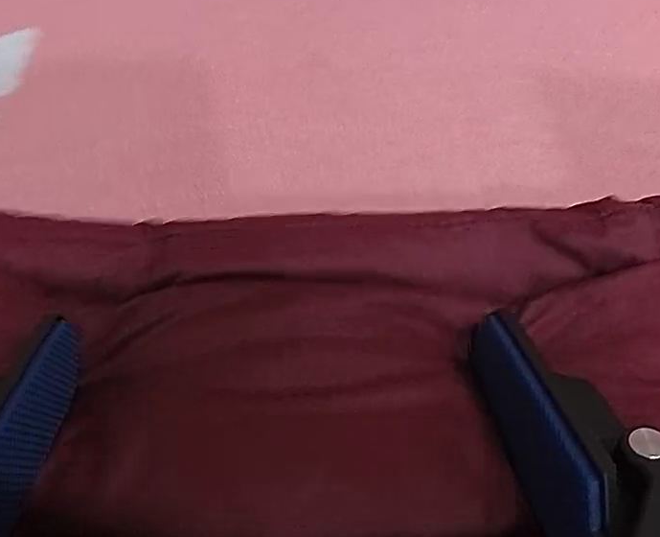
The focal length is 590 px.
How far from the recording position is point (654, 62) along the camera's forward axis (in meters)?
0.204

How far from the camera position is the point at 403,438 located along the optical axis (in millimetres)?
104

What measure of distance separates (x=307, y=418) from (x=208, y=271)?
0.130 feet

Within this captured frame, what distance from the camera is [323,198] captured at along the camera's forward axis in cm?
17.2

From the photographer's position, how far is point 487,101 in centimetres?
19.3

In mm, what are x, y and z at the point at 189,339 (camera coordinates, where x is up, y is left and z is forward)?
(-15, 28, 117)

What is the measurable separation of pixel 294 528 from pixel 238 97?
5.53 inches

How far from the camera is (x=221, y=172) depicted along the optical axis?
0.175 meters

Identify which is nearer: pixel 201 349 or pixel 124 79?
pixel 201 349

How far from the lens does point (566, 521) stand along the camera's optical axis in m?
0.079

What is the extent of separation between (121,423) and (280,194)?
88 mm

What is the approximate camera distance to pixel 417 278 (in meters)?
0.124

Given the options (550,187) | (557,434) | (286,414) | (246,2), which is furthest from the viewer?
(246,2)

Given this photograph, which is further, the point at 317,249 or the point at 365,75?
the point at 365,75

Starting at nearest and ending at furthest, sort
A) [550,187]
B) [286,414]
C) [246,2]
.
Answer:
[286,414]
[550,187]
[246,2]

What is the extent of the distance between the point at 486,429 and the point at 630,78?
0.533 feet

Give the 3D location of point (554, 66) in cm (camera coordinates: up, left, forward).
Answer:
(7.2, -8.5, 20.1)

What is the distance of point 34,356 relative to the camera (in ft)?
0.311

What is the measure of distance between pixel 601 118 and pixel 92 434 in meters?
0.185

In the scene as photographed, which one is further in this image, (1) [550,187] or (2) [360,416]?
(1) [550,187]

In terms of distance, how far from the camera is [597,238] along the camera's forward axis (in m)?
0.129

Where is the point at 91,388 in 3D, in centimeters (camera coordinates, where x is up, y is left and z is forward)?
(-2.6, 4.7, 11.1)

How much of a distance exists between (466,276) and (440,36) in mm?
119
